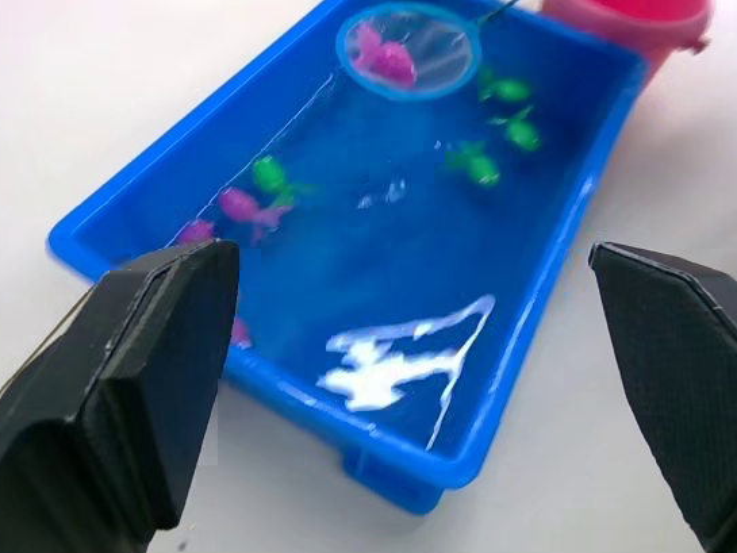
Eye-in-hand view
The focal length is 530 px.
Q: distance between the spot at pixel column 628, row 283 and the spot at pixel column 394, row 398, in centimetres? 16.7 cm.
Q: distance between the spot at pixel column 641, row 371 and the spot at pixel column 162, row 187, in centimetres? 21.9 cm.
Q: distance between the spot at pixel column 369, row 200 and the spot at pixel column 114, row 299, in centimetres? 23.8 cm.
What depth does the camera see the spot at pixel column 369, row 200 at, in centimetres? 29.9 cm.
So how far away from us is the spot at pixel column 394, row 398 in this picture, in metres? 0.241 m.
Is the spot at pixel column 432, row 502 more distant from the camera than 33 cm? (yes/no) No.
